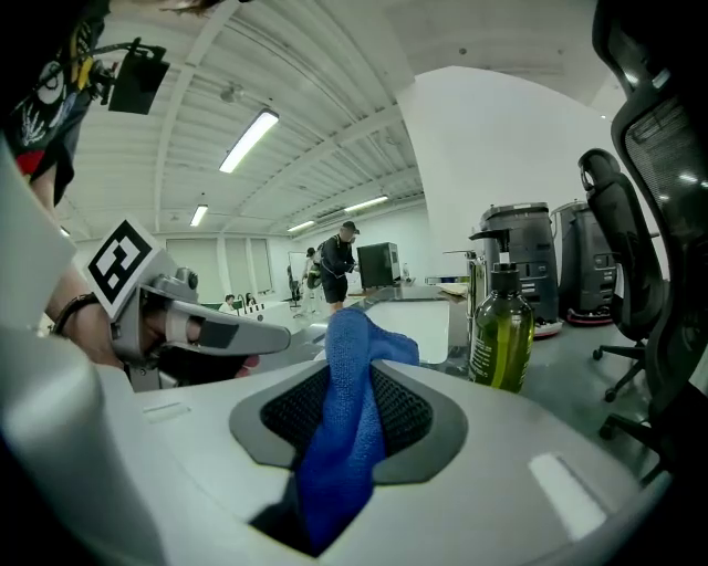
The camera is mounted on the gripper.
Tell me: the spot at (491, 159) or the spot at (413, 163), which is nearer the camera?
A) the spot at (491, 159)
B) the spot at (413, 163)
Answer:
A
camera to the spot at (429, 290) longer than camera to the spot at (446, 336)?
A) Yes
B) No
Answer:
A
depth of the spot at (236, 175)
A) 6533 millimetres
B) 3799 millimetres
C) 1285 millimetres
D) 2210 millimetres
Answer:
D
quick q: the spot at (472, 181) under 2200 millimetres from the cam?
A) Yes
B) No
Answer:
A
